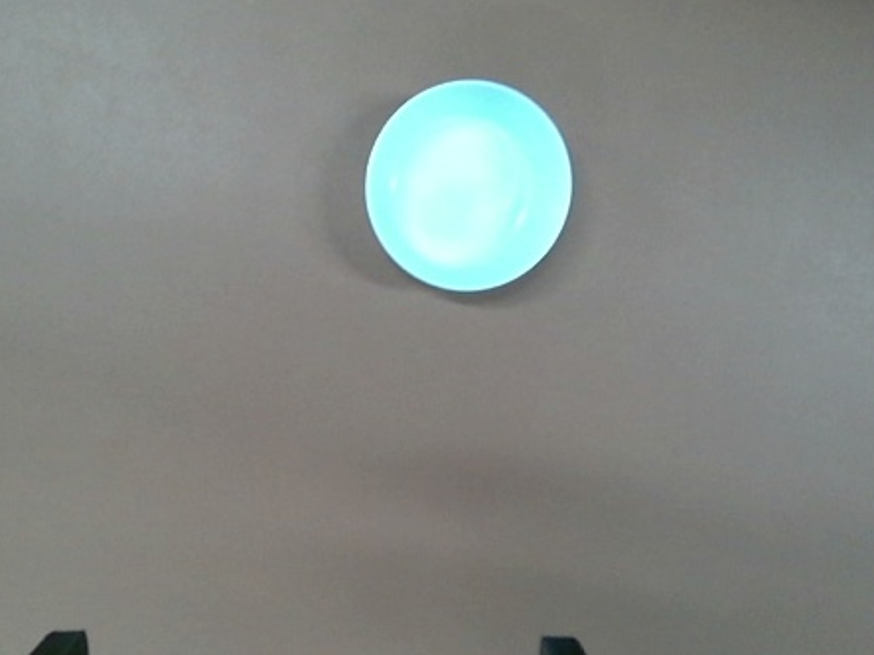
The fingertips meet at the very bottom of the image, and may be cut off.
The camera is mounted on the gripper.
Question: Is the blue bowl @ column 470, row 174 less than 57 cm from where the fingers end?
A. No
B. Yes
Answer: B

